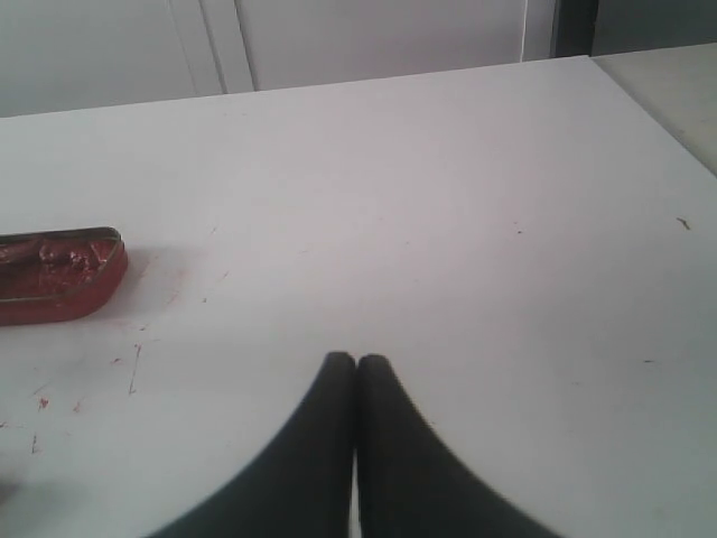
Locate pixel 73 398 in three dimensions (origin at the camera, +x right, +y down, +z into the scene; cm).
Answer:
(-16.8, 8.9, 33.1)

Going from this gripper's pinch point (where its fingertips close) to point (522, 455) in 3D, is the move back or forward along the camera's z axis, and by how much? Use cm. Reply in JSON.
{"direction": "forward", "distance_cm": 15.3}

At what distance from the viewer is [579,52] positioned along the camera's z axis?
2.669ft

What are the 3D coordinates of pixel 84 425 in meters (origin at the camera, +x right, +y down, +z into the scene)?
(-0.154, 0.100, 0.315)

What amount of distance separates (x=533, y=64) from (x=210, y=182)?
0.41m

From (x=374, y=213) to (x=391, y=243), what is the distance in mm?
43

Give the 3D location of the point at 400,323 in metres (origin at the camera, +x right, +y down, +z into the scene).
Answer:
(0.028, 0.047, 0.352)

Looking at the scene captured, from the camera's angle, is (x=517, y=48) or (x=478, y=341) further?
(x=517, y=48)

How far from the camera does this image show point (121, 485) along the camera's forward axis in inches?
11.13

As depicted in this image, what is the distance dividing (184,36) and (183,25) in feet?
0.05

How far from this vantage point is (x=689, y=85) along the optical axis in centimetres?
58.1

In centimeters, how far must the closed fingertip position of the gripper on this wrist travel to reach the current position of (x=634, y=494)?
20.0

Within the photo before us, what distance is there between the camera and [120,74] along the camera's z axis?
79.2 cm

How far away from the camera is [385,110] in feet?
1.99

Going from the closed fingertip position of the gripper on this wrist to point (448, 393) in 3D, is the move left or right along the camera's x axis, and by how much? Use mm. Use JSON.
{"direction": "right", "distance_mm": 51}

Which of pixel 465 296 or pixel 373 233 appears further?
pixel 373 233

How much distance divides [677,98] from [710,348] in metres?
0.35

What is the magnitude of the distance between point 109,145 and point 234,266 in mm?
291

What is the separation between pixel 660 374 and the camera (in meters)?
0.30

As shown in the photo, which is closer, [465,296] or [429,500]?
[429,500]

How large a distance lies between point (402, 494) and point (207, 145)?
0.56 metres

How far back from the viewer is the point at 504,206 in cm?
44.1

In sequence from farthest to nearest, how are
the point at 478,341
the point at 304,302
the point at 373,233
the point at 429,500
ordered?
the point at 373,233
the point at 304,302
the point at 478,341
the point at 429,500

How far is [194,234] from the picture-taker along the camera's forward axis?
45.4 centimetres

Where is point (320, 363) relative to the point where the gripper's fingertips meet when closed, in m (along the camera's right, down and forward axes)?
(-0.021, 0.037, 0.212)

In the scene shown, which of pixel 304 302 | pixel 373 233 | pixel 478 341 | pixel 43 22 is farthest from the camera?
pixel 43 22

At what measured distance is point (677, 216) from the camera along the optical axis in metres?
0.41
